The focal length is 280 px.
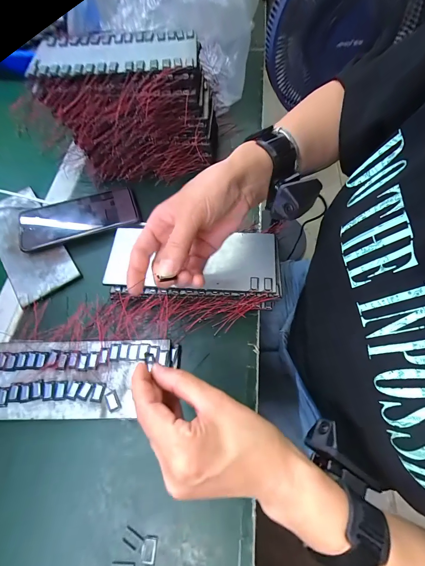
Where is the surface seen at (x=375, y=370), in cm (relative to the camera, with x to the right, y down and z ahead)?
(13.4, 7.2, 22.7)

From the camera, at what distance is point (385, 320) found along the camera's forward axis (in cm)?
22.4

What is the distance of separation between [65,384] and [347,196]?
35.2cm

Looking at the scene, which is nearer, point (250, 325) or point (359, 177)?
point (359, 177)

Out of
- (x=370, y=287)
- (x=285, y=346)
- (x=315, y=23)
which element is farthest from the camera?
(x=315, y=23)

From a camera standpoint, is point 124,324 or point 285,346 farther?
point 285,346

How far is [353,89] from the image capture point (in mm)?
290

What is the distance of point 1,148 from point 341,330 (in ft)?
1.924

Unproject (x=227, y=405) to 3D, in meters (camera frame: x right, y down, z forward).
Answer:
(0.012, 0.092, 0.207)

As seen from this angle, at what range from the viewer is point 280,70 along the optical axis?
1.979 ft

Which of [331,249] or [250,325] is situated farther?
[250,325]

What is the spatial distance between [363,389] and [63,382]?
299 millimetres

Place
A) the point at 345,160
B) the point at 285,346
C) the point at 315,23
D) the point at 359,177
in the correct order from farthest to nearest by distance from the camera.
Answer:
the point at 315,23 → the point at 285,346 → the point at 345,160 → the point at 359,177

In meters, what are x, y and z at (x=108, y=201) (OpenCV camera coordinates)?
(-0.157, -0.123, 0.417)

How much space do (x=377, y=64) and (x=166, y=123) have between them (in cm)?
24.4

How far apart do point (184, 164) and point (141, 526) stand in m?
0.444

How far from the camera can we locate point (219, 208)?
24.5 cm

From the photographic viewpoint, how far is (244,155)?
0.264m

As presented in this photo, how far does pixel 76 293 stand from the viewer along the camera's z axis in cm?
36.8

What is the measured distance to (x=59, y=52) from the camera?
0.361m

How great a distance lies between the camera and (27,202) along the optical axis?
0.430 meters

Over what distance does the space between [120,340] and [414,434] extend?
279 millimetres

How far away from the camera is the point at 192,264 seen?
278 millimetres
